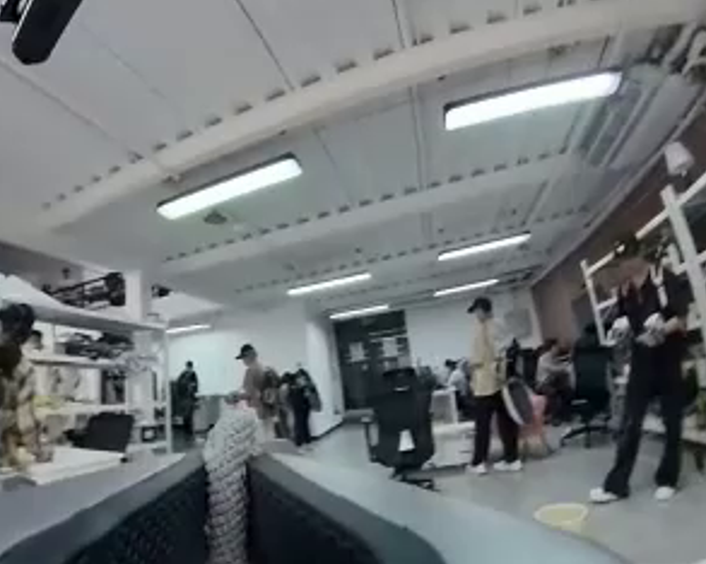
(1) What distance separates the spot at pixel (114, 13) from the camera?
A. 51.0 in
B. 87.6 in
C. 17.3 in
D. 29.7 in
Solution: A
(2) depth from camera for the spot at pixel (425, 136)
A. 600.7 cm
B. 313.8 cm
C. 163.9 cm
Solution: B
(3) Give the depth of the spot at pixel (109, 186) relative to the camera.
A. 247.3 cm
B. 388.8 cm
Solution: A
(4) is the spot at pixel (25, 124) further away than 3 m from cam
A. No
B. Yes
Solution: A
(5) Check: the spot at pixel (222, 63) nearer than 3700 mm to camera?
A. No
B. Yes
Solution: B
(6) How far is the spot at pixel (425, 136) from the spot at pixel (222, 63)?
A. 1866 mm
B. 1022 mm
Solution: A
